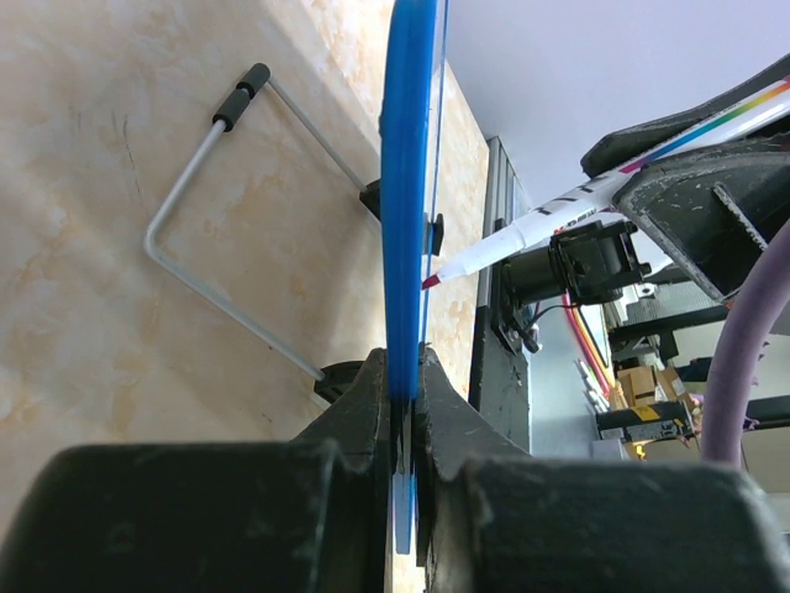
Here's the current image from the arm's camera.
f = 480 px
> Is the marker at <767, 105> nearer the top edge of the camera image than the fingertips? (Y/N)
Y.
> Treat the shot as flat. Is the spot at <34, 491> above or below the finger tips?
Below.
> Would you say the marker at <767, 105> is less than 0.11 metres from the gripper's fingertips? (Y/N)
N.
